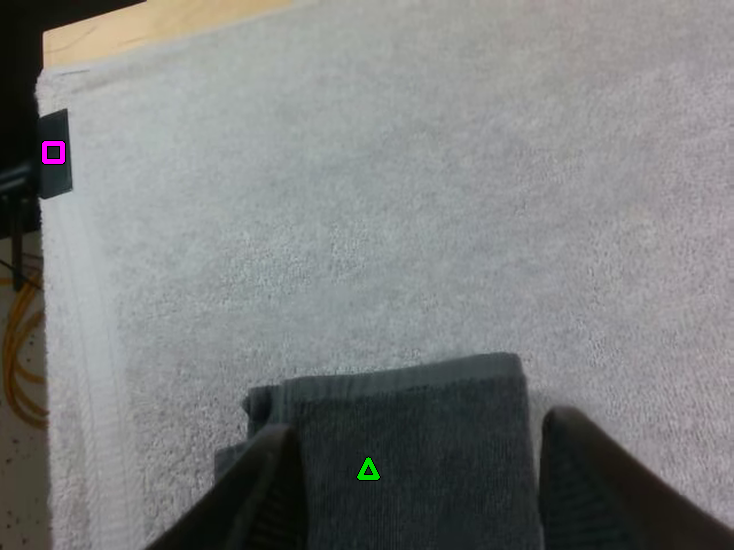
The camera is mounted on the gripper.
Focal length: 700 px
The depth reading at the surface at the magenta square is forty-seven centimetres.
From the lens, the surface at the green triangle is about thirty-four centimetres away.
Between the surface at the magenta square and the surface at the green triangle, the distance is thirty centimetres.
